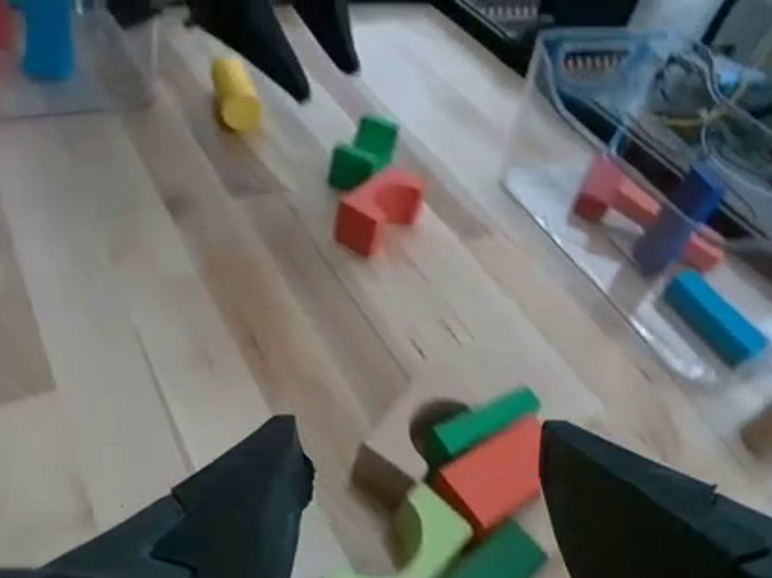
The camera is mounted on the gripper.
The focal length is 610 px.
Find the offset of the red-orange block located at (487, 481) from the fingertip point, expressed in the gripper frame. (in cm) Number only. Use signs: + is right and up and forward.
(3.8, -9.5, 12.8)
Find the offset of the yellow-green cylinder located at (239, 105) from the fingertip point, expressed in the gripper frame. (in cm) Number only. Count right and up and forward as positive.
(-10.7, 5.8, 36.9)
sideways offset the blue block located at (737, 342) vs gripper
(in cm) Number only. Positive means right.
21.9
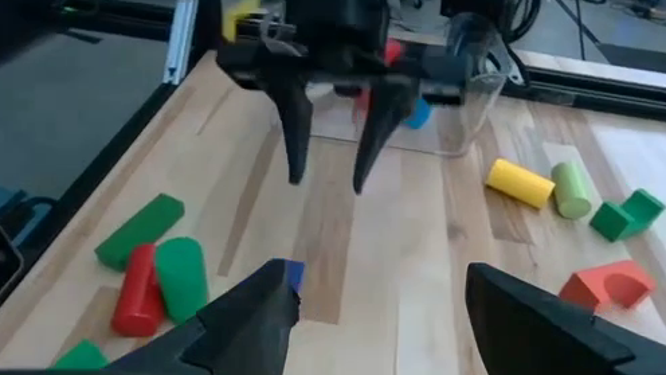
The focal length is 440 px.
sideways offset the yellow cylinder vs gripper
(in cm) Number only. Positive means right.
17.0
